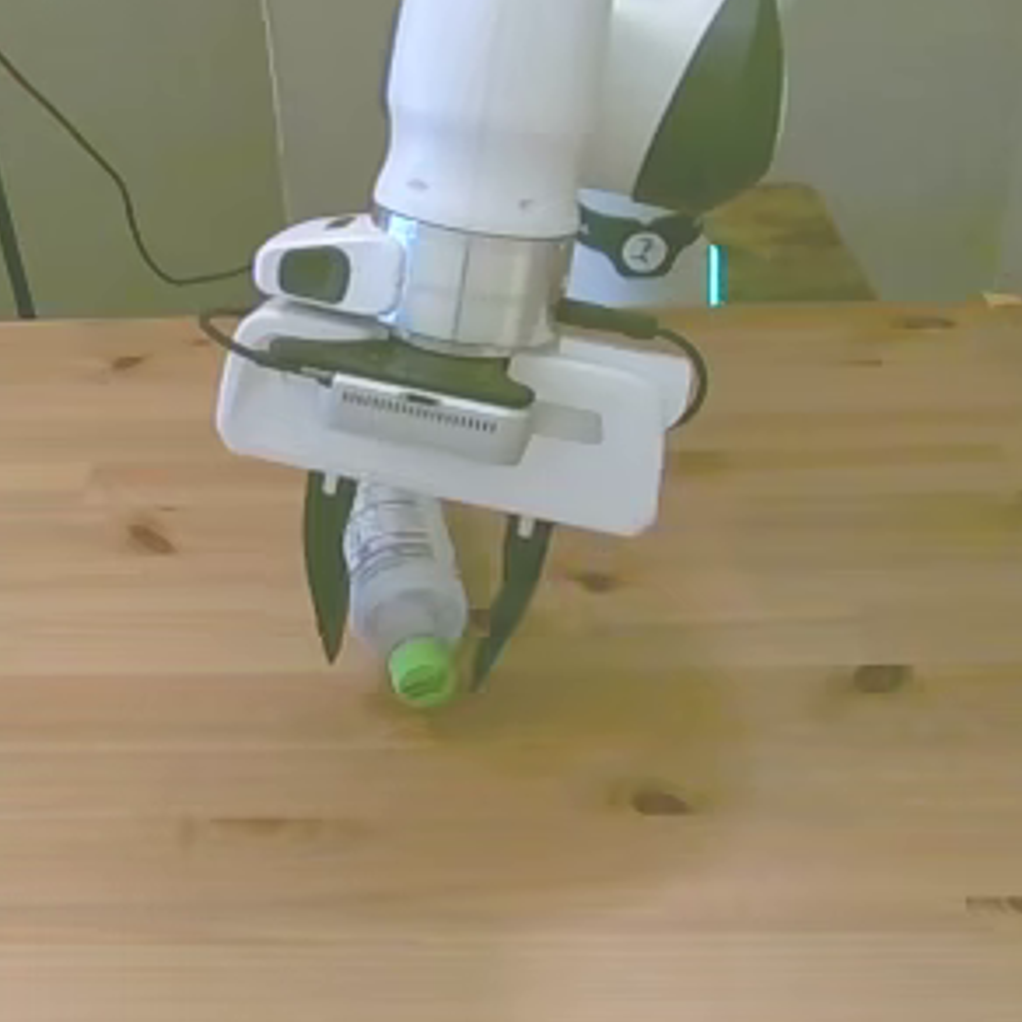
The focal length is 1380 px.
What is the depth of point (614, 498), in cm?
59.0
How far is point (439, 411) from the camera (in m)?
0.595
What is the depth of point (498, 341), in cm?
56.1
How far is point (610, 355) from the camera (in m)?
0.583
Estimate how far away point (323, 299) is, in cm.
57.4
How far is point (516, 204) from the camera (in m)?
0.543
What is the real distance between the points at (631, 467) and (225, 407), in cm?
18.1
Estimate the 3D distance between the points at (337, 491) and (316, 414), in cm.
4.0
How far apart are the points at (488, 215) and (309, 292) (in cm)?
8.5
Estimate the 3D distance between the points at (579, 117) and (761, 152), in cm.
11.3
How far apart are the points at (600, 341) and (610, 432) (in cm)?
3.9
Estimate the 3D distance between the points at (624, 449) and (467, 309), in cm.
9.3
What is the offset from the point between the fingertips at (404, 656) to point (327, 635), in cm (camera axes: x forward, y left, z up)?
-0.8, 3.6, 1.1
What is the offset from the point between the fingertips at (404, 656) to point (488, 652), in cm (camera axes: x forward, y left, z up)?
-2.3, -3.9, 0.6
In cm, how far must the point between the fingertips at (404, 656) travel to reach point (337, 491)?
9.1
